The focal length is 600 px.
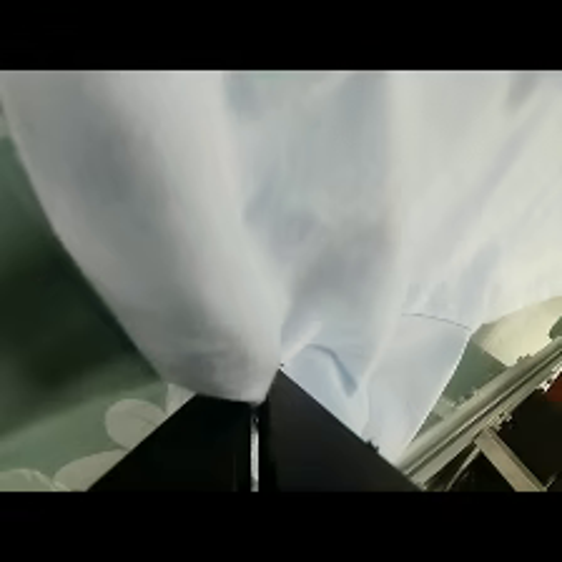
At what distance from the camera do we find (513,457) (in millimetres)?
591

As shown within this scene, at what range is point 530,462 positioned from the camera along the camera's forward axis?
60.0 centimetres

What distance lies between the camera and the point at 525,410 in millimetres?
629

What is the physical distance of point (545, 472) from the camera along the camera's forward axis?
591 millimetres
